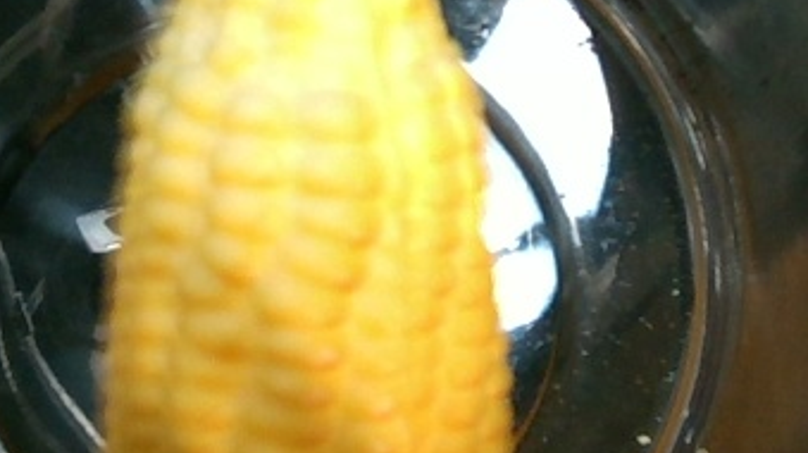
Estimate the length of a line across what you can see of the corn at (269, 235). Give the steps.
True size ≈ 3.7 cm
Edges: (122, 234), (479, 238)
Size in the image = √((479 - 122)² + (238 - 234)²) = 357 px
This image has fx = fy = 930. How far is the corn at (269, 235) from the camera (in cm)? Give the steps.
Distance from the camera = focal length × true size / size in the image = 930 × 3.7 / 357 = 9.6 cm
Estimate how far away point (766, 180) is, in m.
0.171
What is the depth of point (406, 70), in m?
0.092
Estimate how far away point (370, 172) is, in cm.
8.9
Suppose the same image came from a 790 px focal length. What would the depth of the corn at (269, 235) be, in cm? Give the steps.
Distance from the camera = focal length × true size / size in the image = 790 × 3.7 / 357 = 8.2 cm
